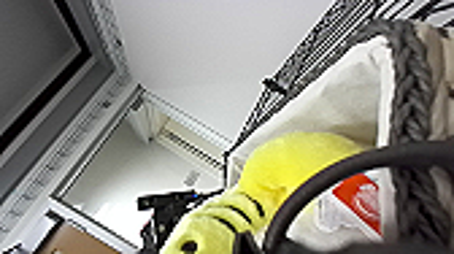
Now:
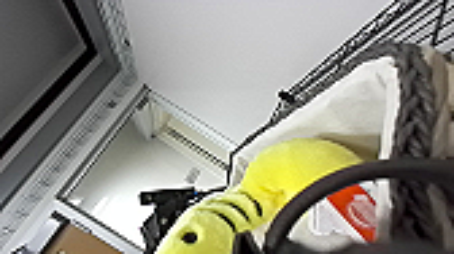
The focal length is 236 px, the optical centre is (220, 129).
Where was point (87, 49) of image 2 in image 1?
[82, 52]
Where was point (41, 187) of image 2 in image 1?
[36, 187]
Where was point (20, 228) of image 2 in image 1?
[14, 228]
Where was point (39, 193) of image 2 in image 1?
[33, 192]
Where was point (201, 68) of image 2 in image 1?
[190, 63]
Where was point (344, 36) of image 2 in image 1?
[320, 16]
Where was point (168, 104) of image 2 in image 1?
[163, 104]
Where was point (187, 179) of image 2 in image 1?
[187, 182]
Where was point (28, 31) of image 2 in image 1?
[22, 32]
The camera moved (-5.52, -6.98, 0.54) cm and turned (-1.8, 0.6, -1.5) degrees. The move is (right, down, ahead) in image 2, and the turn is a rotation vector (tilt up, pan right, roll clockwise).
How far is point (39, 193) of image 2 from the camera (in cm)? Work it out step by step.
Match in image 1: (33, 192)
Lens distortion: small
With the camera's turn undone = (33, 192) rotated by (1.8, -0.6, 1.5) degrees = (29, 180)
Parallax in y = 180 − 193 = -13 px
Pixels from centre = 180 − 129 = 51 px
Depth = (focal length × move down − pixels from centre × move ahead) / parallax = (236 × (-6.98) − 51 × 0.54) / (-13) = (-1647.28 − 27.54) / (-13) = -1674.82 / (-13) = 128.8 cm
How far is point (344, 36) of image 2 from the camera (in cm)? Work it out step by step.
Match in image 1: (320, 16)
Lens distortion: small
With the camera's turn undone = (320, 16) rotated by (1.8, -0.6, 1.5) degrees = (322, 10)
Parallax in y = 10 − 36 = -26 px
Pixels from centre = 10 − 129 = -119 px
Depth = (focal length × move down − pixels from centre × move ahead) / parallax = (236 × (-6.98) − (-119) × 0.54) / (-26) = (-1647.28 − (-64.26)) / (-26) = -1583.02 / (-26) = 60.9 cm
